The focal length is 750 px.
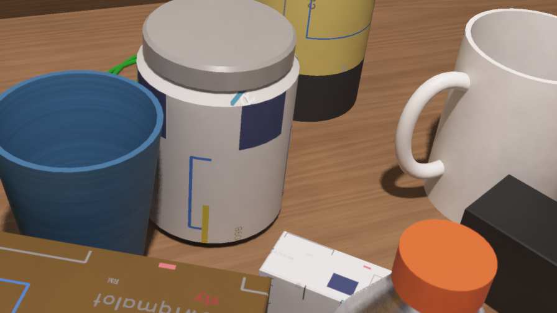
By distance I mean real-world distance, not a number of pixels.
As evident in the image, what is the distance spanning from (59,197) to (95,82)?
77 mm

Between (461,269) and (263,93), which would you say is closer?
(461,269)

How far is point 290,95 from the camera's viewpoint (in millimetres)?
396

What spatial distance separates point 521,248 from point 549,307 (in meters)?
0.034

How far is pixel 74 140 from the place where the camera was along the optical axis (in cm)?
40.0

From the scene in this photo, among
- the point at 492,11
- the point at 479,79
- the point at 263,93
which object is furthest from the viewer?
the point at 492,11

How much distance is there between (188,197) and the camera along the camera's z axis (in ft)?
1.345

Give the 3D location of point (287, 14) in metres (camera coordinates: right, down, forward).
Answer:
(0.006, -0.094, 0.494)

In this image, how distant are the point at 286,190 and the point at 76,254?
185 millimetres

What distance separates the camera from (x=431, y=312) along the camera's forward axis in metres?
0.222

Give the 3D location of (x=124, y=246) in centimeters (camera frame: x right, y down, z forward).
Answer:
(-7.7, 4.5, 37.3)

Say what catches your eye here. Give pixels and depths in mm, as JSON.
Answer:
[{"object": "jar", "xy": [219, 115], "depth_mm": 374}, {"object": "mug", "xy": [490, 112], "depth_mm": 420}, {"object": "cup", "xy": [76, 138], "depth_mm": 399}]

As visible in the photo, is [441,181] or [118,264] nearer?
[118,264]

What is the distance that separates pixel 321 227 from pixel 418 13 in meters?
0.317

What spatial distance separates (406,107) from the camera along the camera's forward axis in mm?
429

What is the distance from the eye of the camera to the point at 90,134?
1.311ft

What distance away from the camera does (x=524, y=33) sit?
1.540ft

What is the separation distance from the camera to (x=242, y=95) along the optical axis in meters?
0.374
